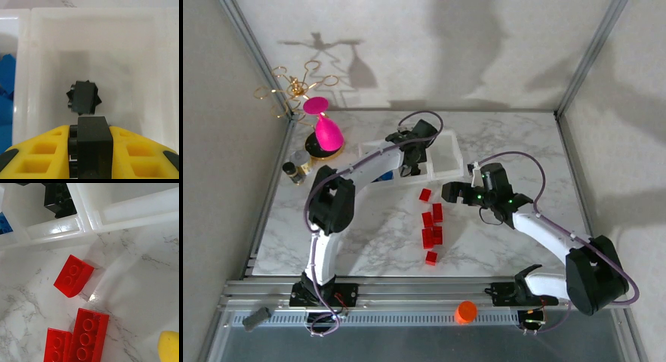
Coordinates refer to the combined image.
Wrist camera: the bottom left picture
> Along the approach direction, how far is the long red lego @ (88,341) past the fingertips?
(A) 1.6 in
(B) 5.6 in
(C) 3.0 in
C
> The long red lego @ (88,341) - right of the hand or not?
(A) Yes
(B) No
A
